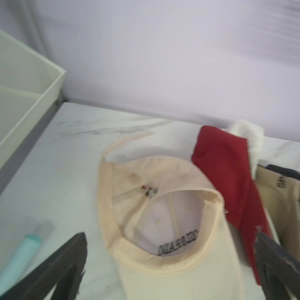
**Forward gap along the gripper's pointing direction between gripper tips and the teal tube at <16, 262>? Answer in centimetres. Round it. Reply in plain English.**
8 cm in the pointing direction.

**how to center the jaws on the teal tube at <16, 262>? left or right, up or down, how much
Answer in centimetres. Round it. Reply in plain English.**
21 cm to the left and 15 cm down should do it.

